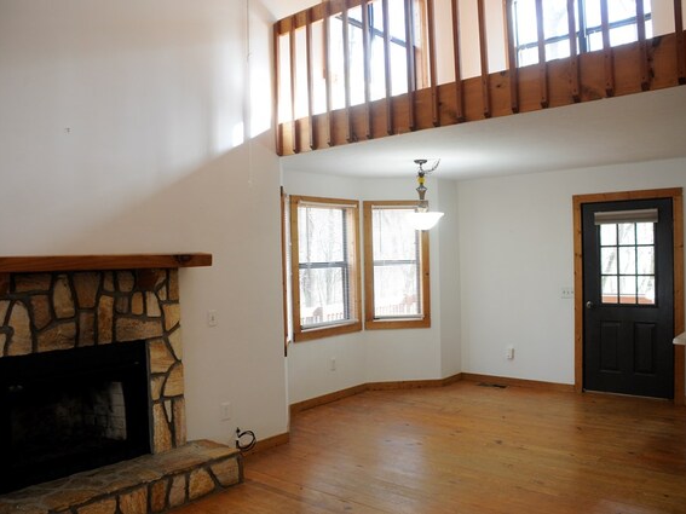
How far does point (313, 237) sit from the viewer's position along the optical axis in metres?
5.76

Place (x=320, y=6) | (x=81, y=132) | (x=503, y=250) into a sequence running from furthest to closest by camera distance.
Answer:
1. (x=503, y=250)
2. (x=320, y=6)
3. (x=81, y=132)

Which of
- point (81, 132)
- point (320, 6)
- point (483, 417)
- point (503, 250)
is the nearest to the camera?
point (81, 132)

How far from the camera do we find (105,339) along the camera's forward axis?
350 centimetres

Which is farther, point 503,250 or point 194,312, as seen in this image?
point 503,250

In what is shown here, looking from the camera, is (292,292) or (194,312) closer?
(194,312)

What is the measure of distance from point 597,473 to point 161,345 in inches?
118

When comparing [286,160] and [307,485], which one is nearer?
[307,485]

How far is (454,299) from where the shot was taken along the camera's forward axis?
655 centimetres

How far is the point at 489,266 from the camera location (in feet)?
21.3

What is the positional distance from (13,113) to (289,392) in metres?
3.34

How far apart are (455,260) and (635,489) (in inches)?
135

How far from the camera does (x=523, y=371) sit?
6263mm

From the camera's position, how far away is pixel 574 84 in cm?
317

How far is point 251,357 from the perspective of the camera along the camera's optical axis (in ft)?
14.3

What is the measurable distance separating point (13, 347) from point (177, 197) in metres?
1.37

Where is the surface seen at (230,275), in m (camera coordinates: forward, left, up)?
(4.23, 0.84, -0.13)

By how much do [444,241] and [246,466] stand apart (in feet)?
11.2

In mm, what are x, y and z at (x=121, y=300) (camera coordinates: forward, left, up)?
(3581, 1391, -274)

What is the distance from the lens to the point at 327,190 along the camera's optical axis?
19.0 feet

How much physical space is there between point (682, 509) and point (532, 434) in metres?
1.47

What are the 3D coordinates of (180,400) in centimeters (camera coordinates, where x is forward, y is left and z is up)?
(382, 109, -97)

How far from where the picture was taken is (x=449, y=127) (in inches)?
147
